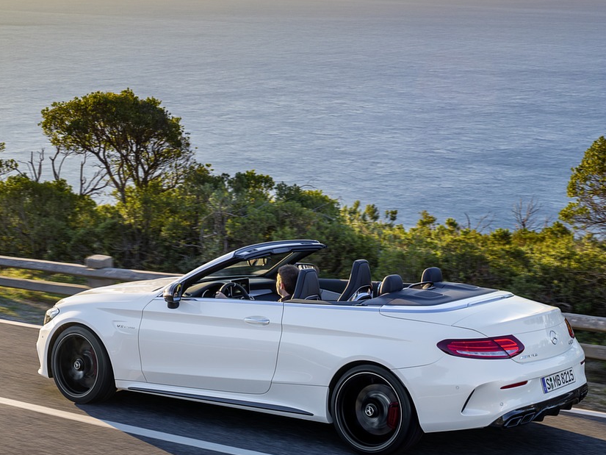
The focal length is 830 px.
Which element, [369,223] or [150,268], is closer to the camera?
[150,268]

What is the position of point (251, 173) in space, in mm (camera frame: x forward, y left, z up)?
(31605, 1962, 2045)

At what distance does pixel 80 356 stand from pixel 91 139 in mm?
36191

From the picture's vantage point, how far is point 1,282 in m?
11.0

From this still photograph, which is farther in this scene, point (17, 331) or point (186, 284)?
point (17, 331)

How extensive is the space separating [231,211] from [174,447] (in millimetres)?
9046

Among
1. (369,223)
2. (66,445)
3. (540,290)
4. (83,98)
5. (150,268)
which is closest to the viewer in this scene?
(66,445)

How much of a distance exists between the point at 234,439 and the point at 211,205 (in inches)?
361

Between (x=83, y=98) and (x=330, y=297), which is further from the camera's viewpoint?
(x=83, y=98)

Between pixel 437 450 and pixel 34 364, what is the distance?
4113mm

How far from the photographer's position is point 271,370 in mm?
5782

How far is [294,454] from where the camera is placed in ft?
18.2

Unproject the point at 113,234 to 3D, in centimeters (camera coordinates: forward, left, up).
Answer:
(1457, 334, -12)

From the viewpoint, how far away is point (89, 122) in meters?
40.5

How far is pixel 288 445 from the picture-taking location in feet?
18.8

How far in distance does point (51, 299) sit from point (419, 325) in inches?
280

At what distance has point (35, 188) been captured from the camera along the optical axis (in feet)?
53.4

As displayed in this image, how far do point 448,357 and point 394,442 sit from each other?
675mm

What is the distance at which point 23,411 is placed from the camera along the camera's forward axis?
6420mm

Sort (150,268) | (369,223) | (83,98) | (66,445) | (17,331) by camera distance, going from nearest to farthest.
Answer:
(66,445), (17,331), (150,268), (369,223), (83,98)

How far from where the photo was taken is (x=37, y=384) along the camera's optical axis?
7.19 m

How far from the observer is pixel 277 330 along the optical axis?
5.78 metres

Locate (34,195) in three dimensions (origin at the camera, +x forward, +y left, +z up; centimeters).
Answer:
(1613, 525, 62)
